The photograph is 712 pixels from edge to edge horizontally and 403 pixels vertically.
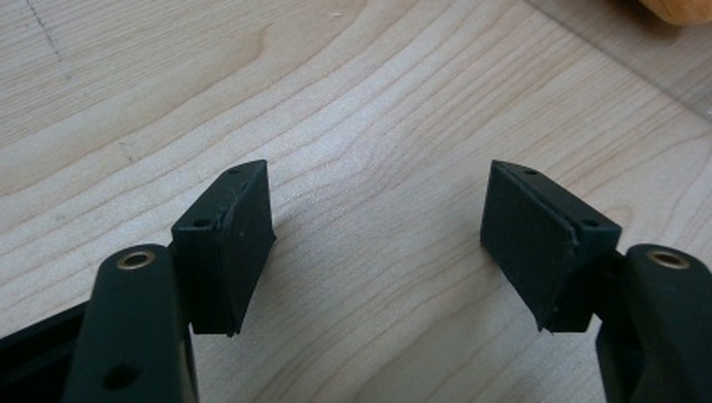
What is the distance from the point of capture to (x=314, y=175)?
113mm

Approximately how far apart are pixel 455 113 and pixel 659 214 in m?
0.07

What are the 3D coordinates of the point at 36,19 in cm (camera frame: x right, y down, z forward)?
(-12.4, -7.1, 14.1)

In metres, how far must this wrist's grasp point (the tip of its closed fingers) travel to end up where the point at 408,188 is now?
0.01

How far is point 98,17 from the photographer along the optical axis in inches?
5.60

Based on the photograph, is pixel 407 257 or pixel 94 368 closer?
pixel 94 368

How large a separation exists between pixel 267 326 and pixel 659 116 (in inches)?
5.71

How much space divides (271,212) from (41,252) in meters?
0.07

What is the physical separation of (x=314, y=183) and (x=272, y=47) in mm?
61

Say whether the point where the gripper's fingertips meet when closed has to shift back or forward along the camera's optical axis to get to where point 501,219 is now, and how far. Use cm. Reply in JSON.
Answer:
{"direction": "back", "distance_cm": 2.3}

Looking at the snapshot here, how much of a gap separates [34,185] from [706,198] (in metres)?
0.20

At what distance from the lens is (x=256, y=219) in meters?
0.08

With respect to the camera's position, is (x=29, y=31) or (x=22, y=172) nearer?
(x=22, y=172)

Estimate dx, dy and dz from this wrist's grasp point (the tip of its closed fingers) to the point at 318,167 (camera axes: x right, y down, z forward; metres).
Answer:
(-0.017, -0.006, 0.007)

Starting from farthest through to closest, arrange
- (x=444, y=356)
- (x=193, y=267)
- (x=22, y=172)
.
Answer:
(x=22, y=172) > (x=444, y=356) > (x=193, y=267)

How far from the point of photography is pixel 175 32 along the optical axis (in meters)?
0.14

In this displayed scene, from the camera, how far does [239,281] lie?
7.3 cm

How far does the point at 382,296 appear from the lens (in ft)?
0.32

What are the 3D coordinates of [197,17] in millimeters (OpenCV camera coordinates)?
(-63, -73, 143)

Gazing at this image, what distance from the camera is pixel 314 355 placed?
0.09 m

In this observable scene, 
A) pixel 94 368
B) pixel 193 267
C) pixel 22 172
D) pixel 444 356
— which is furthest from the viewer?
pixel 22 172

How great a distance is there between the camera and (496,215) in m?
0.09

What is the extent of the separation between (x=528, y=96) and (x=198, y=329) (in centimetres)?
12.4

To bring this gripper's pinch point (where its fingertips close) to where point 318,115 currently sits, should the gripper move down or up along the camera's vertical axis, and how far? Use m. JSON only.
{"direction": "up", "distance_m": 0.025}

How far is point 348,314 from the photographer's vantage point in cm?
9.5

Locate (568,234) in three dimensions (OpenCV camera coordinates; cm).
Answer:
(3.5, 0.5, 6.1)
